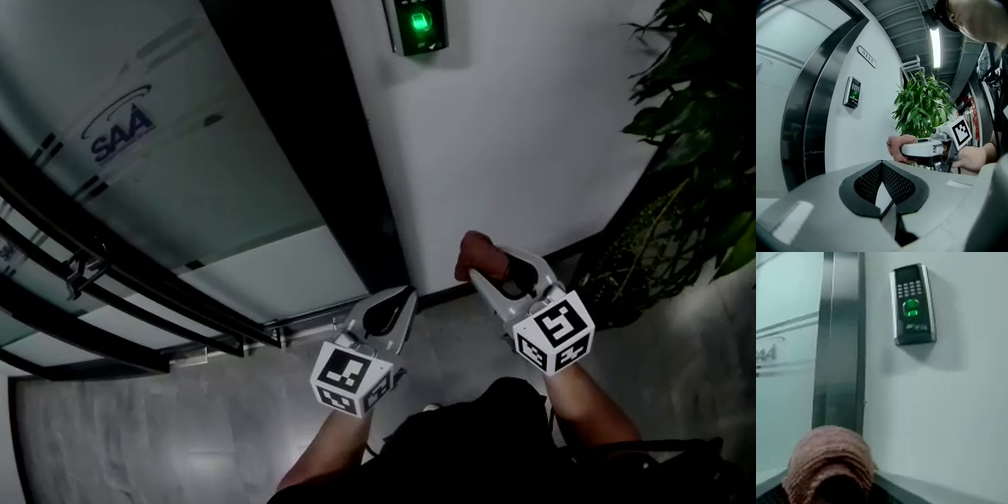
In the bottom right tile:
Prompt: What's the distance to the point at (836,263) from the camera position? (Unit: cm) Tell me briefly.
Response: Measured from the camera, the point at (836,263) is 46.9 centimetres away.

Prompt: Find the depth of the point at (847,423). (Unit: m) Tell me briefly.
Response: From the lens, the point at (847,423) is about 0.388 metres away.

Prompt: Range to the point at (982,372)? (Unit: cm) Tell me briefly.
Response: The camera sees the point at (982,372) at a depth of 35.8 centimetres.

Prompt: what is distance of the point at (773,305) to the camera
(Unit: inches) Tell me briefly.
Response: The point at (773,305) sits 26.0 inches from the camera.

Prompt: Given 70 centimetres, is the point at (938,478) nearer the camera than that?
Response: Yes.

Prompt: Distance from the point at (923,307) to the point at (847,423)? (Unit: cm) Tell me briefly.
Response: The point at (847,423) and the point at (923,307) sit about 29.4 centimetres from each other.

